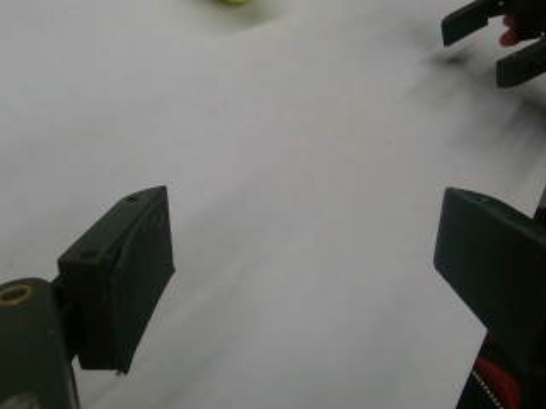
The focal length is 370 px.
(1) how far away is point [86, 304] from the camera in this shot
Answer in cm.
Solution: 6.7 centimetres
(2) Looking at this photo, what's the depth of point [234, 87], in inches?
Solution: 9.6 inches
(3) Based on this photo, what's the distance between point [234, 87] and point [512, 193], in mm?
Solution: 224 millimetres
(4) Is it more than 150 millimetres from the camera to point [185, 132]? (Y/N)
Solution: Y
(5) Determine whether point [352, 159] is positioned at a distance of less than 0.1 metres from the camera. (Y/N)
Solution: N
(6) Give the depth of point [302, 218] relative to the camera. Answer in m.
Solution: 0.210 metres
